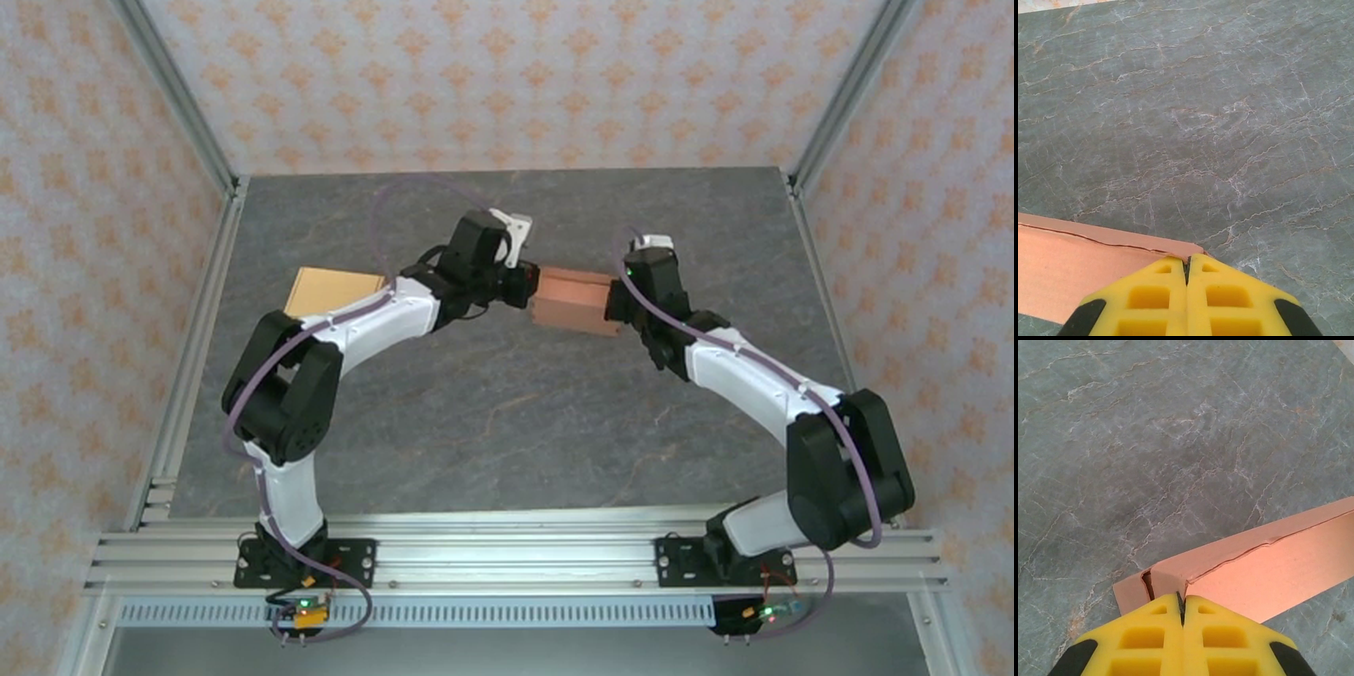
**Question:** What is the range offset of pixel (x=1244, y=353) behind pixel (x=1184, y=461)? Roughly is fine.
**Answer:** Around 11 cm, I think.

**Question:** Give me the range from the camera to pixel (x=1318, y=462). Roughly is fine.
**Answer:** That's 35 cm.

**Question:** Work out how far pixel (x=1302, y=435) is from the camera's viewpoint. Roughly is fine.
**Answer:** Roughly 36 cm.

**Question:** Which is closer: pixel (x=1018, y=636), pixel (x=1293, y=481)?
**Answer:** Pixel (x=1018, y=636), I think.

